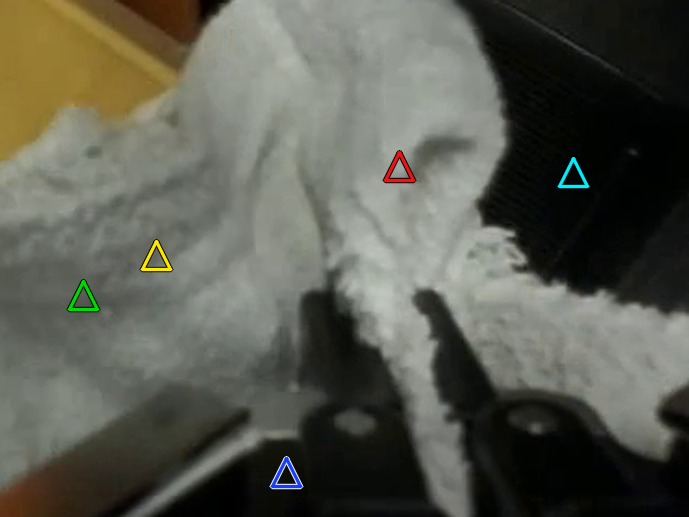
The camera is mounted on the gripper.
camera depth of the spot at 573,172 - 37.3 inches
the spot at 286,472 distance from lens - 4.9 inches
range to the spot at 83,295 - 6.6 inches
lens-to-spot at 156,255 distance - 6.7 inches
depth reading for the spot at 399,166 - 6.2 inches
